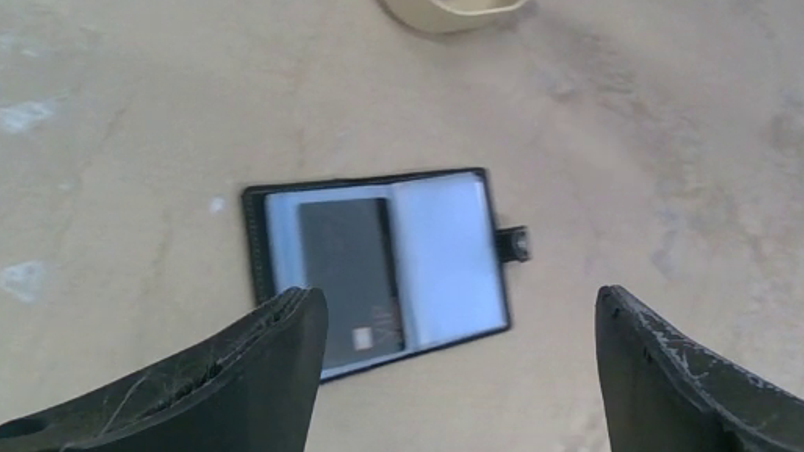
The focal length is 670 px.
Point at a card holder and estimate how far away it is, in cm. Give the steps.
Pixel: (446, 261)
Edges: (380, 178), (396, 358)
Size in the image = √((396 − 380)² + (358 − 178)²) = 181 px
Actual size ≈ 9.9 cm
Depth = focal length × actual size / size in the image = 670 × 9.9 / 181 = 36.6 cm
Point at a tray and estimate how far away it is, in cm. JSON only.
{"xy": [446, 19], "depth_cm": 39.5}
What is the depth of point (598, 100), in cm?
51.4
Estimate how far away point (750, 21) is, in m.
0.677
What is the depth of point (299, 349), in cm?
12.5
